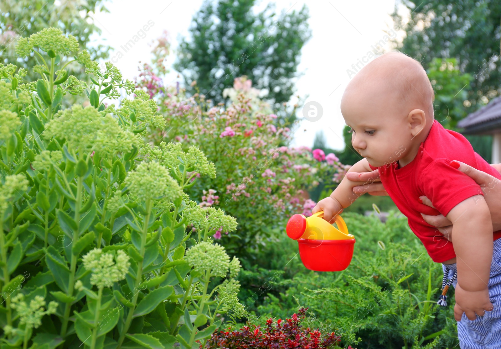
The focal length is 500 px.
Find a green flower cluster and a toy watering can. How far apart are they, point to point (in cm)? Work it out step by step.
Green flower cluster: at (90, 131), depth ≈ 50.5 cm
Toy watering can: at (322, 242), depth ≈ 78.5 cm
Offset in the image plane ≈ 31.3 cm
Depth offset = 78.5 − 50.5 = 28.0 cm
Distance = √(offset in the image plane² + depth offset²) = √(31.3² + 28.0²) = 42.0 cm
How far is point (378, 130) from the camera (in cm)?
69.7
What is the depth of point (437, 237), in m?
0.743
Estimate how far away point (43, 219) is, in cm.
55.0
